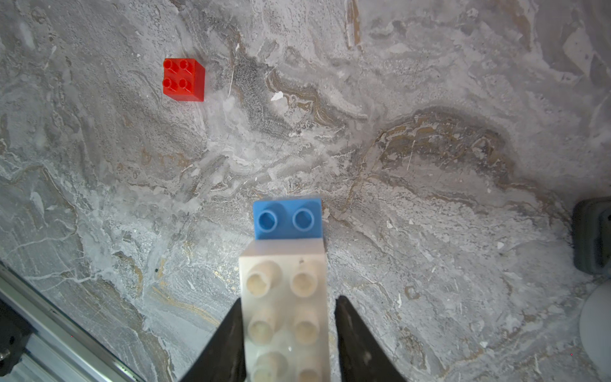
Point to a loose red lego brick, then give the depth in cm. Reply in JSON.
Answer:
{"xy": [183, 80], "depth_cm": 20.1}

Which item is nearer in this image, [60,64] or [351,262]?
[351,262]

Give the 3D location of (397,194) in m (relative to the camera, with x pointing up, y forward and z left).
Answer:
(-0.006, 0.202, -0.099)

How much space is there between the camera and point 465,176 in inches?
7.63

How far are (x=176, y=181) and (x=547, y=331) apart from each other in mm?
377

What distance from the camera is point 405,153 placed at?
0.655 feet

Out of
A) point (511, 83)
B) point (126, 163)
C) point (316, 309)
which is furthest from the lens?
point (126, 163)

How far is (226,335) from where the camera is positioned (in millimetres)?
72

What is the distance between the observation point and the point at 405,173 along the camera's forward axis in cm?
20.0

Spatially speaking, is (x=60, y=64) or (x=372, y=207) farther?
(x=60, y=64)

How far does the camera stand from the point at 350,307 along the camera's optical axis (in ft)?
0.273

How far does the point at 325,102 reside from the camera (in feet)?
0.679

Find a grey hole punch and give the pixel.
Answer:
(592, 235)

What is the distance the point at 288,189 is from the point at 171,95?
143mm

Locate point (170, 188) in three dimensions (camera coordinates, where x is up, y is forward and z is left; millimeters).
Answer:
(0, 232, 133)

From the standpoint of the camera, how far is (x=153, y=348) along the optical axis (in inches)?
9.56

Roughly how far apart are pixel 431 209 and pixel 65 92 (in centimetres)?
41.0

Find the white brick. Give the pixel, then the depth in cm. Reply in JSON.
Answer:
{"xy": [286, 308], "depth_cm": 7.6}

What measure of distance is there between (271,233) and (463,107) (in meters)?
0.207

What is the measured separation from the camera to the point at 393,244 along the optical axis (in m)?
0.204
